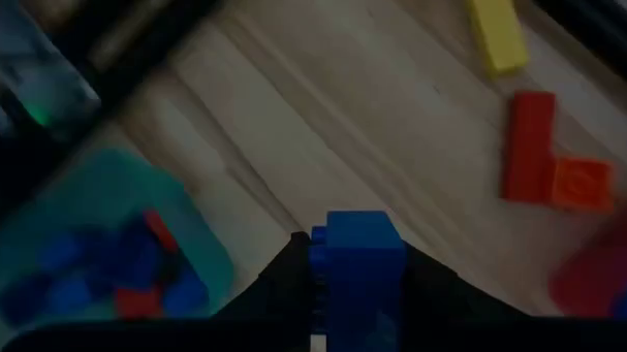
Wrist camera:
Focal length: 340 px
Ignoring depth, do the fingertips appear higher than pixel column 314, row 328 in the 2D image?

Yep.

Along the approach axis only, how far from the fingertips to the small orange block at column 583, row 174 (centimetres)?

In the gripper's forward direction, the gap from the tips to the small orange block at column 583, row 174 measures 11.2 centimetres.

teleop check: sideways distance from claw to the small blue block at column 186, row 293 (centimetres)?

The side offset from the fingertips to the small blue block at column 186, row 293 works out to 9.8 centimetres left.

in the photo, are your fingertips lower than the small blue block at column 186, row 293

Nope.

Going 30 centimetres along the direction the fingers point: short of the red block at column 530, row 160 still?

Nope.

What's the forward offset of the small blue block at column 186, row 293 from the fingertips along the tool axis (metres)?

Depth-wise, along the approach, the small blue block at column 186, row 293 lies in front of the fingers by 0.088 metres.

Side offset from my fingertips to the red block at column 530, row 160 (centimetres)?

The left/right gap between the gripper fingers and the red block at column 530, row 160 measures 13.4 centimetres right.

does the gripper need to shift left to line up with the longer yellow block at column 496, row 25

Nope.

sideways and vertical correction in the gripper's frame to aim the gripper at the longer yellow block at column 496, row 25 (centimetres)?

The alignment correction needed for the longer yellow block at column 496, row 25 in the end effector's frame is 11.5 centimetres right and 8.4 centimetres up.

